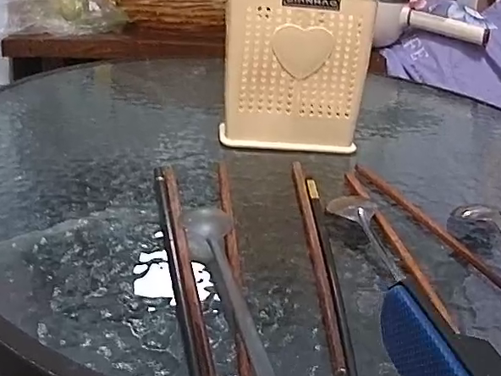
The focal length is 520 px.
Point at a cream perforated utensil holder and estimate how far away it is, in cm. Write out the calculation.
Pixel: (300, 40)
Edge pixels: (226, 61), (367, 72)
Span in the image = sqrt((367 - 226)**2 + (72 - 61)**2) = 141 px
Physical span ~ 13.3 cm
Depth = focal length * physical span / span in the image = 520 * 13.3 / 141 = 49.0 cm
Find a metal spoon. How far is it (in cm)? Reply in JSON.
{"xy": [206, 223], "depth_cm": 33.0}
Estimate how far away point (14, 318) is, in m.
0.250
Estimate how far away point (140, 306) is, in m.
0.266
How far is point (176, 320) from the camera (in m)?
0.256
